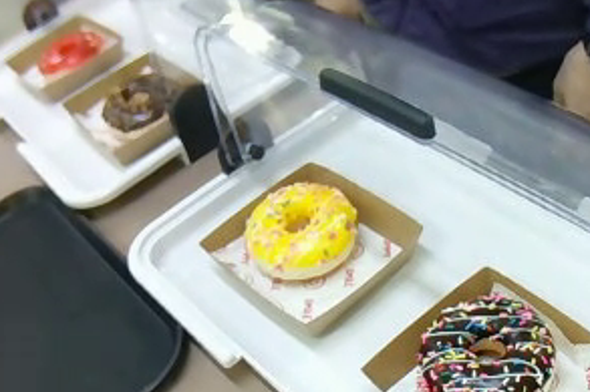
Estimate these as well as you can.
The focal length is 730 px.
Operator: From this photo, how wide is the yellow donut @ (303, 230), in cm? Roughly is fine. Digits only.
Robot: 9
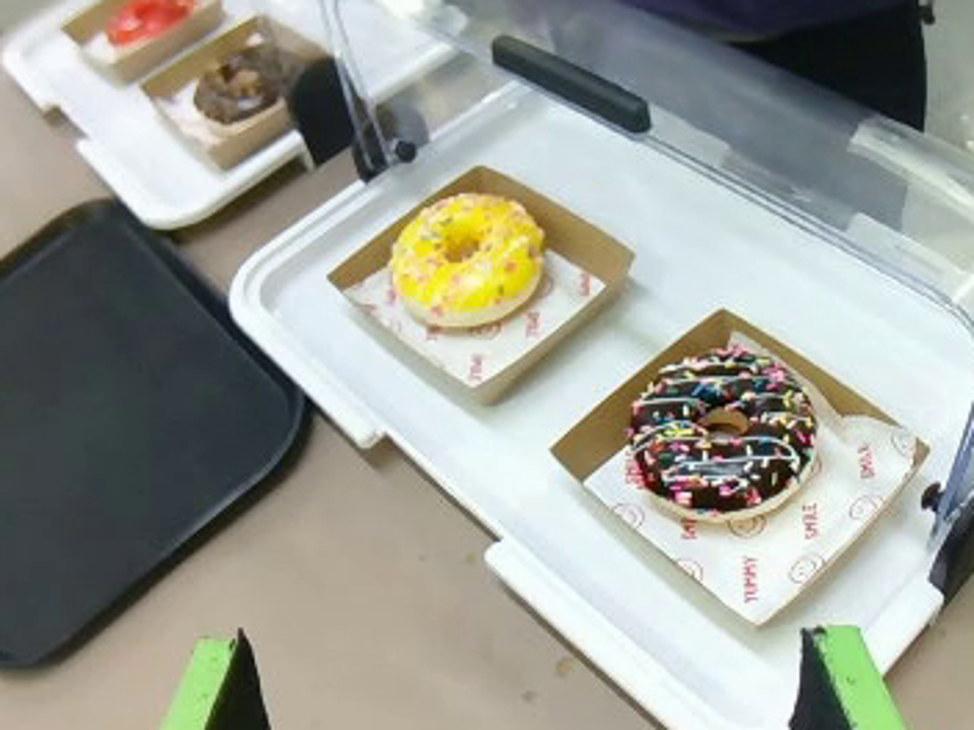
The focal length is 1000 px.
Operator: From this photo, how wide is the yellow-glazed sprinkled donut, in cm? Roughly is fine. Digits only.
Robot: 9
